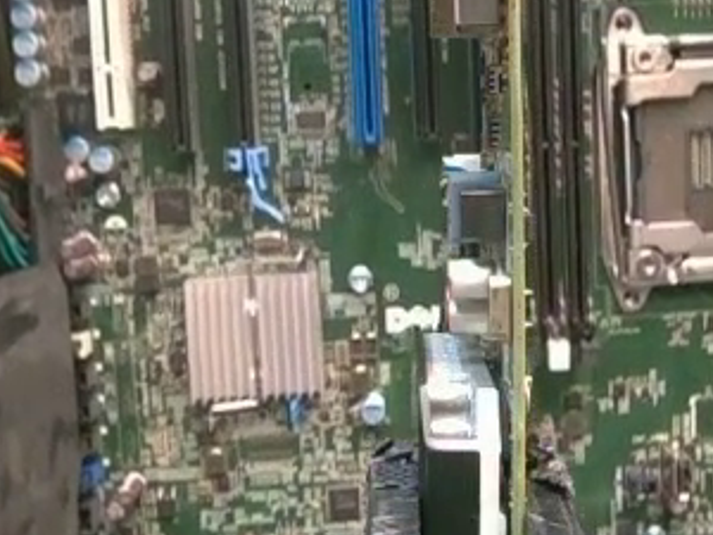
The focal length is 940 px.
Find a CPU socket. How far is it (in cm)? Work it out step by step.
Position in the image: (704, 117)
Opposite edges: (703, 36), (711, 281)
Apparent size = sqrt((711 - 703)^2 + (281 - 36)^2) = 245 px
Physical size: about 8.4 cm
Depth = focal length * physical size / apparent size = 940 * 8.4 / 245 = 32.2 cm
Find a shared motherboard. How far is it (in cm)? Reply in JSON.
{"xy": [284, 136], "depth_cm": 31.3}
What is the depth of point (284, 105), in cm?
31.2
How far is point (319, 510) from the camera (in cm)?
32.6
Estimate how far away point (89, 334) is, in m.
0.315
